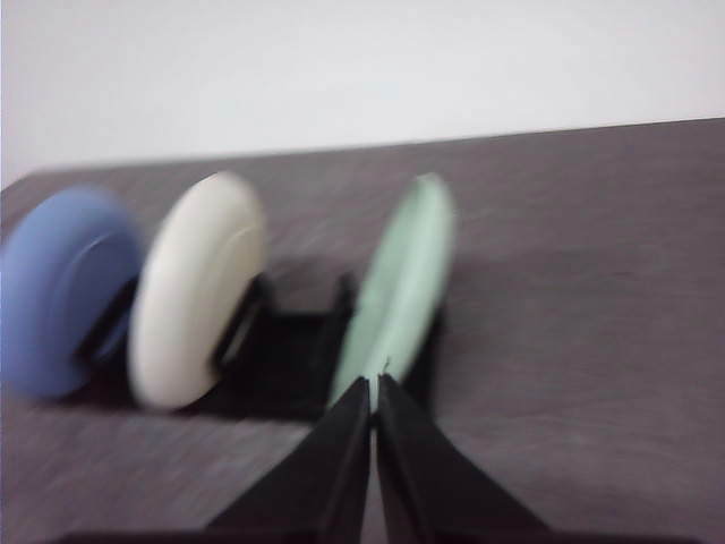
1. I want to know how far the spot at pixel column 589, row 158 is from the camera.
25.0 in.
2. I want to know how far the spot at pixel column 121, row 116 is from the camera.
33.9 in.
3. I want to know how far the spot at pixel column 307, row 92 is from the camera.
29.9 in.
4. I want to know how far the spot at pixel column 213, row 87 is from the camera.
31.1 in.
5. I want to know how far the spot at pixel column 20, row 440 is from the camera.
18.8 in.
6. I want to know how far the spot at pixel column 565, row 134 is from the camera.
27.1 in.
